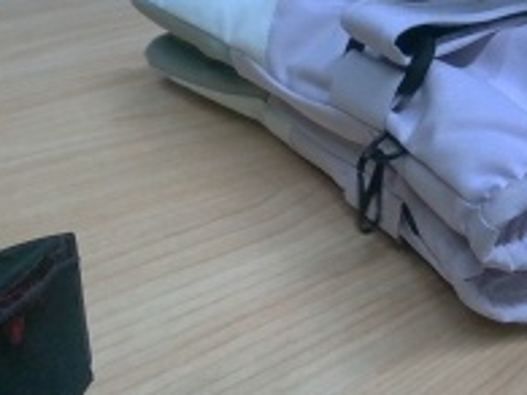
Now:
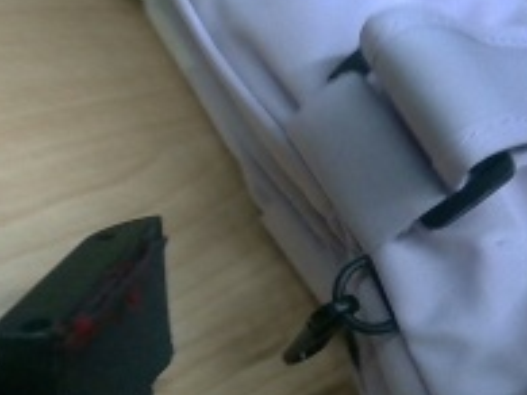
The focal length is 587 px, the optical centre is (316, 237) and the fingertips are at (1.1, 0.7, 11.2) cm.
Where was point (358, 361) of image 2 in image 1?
[413, 224]
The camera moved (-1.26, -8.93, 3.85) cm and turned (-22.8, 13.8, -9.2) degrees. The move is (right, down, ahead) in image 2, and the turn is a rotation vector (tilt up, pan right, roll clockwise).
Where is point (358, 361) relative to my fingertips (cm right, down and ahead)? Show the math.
In image 1: (413, 224)
Lens distortion: small
Corrected for the turn = (413, 224) rotated by (22.8, -13.8, 9.2) degrees = (293, -18)
Shift in y = -18 - 361 = -379 px
Pixels from centre = -18 - 237 = -255 px
Depth = (focal length · move down - pixels from centre · move ahead) / shift = (587 · (-8.93) - (-255) · 3.85) / (-379) = (-5241.91 - (-981.75)) / (-379) = -4260.16 / (-379) = 11.2 cm
Right of the camera = (x - centre x) · depth / focal length = (358 - 316) · 11.2 / 587 = 0.8 cm
Down from the camera = (y - centre y) · depth / focal length = (361 - 237) · 11.2 / 587 = 2.4 cm
Offset = (right, down, depth) - fingertips = (0.8, 2.4, 11.2) - (1.1, 0.7, 11.2) = (-0.3, 1.7, 0.0) cm
Is that point where the fingertips would close? maybe
